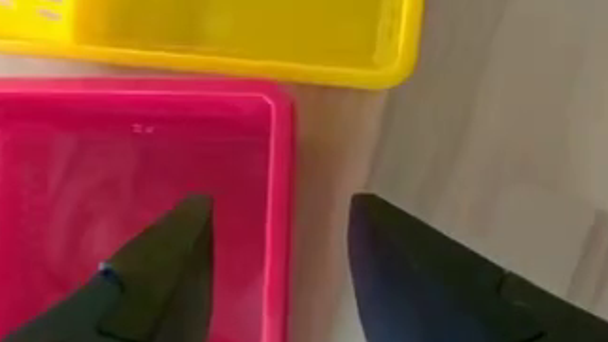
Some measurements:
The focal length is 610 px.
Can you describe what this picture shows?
Two dark gripper fingers reach over a pinkish-red plastic bin, with a yellow one beside it, on a light wood-look surface.

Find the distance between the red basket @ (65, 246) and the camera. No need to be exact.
262 millimeters.

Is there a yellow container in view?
Yes, part of a yellow container is visible along the top.

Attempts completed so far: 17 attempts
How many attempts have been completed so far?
17 attempts have been completed so far.

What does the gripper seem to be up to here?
It seems to be hovering over the edge of a pinkish-red bin, perhaps about to grasp it.

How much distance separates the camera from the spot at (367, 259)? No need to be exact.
96 millimeters.

